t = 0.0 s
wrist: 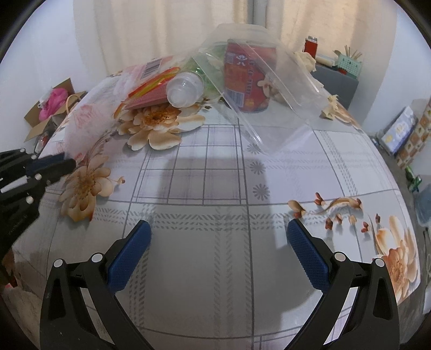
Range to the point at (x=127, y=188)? around 139 millimeters
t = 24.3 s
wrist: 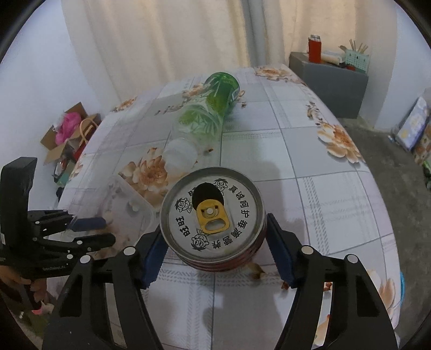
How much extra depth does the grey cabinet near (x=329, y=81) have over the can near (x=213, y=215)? around 577 millimeters
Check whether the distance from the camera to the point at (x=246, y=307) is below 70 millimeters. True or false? false
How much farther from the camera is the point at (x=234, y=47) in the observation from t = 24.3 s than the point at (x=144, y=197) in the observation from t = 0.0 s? 612 millimeters
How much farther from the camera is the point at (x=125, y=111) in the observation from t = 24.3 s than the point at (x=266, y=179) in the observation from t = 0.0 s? 212 millimeters
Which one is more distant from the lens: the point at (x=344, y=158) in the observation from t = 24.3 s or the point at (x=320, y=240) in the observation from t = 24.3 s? the point at (x=344, y=158) in the observation from t = 24.3 s
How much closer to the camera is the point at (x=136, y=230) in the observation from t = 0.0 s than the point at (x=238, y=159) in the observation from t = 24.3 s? 108 millimeters
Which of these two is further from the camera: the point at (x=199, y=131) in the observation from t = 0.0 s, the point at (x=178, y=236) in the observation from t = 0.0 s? the point at (x=199, y=131) in the observation from t = 0.0 s
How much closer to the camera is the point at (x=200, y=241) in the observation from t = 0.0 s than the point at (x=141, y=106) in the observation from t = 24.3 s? 235 millimeters
